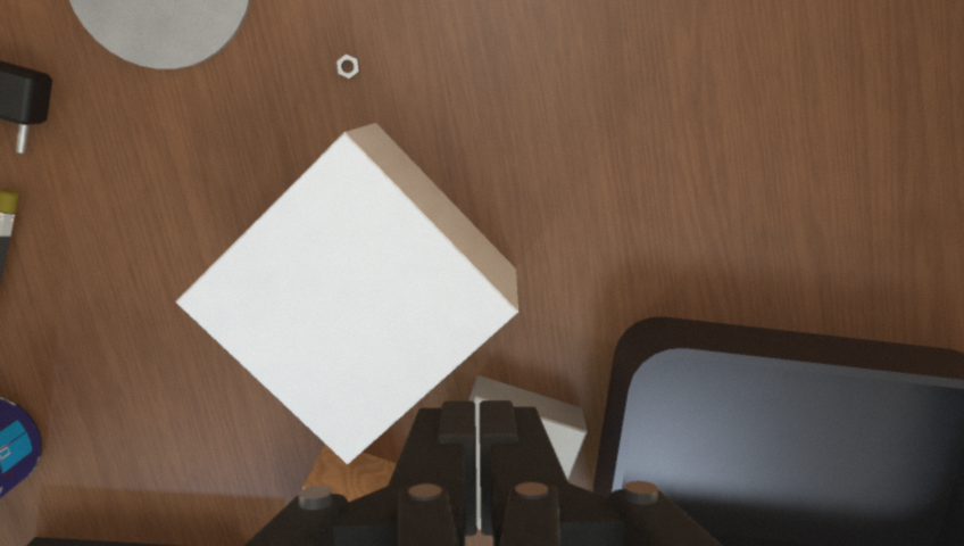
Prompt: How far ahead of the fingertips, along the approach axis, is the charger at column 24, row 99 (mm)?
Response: It's 220 millimeters.

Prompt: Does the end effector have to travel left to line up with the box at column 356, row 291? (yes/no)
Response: Yes.

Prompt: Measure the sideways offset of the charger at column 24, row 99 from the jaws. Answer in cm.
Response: About 21.0 centimeters left, I think.

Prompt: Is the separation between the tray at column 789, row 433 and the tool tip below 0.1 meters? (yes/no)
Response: No.

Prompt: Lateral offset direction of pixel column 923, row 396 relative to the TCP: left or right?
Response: Right, as far as I can tell.

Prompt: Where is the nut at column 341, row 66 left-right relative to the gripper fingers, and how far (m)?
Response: 0.064 meters left, more or less.

